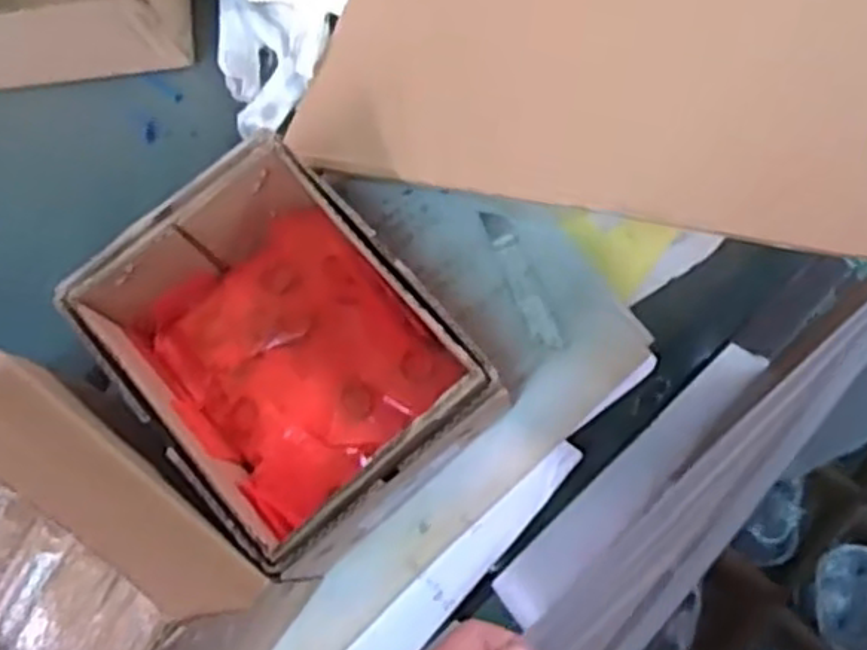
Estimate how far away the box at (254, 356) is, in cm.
51.8
